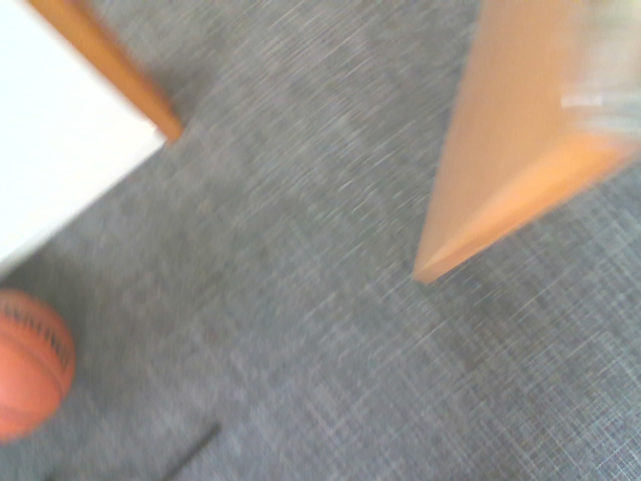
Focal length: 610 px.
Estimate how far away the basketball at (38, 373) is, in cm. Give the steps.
Actual span ≈ 20.8 cm
Edge pixels: (38, 300), (38, 425)
Apparent span = 425 - 300 = 125 px
Depth = focal length * actual span / apparent span = 610 * 20.8 / 125 = 101.5 cm
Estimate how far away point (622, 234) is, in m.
1.09
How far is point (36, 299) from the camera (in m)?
1.13
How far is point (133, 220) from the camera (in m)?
1.14
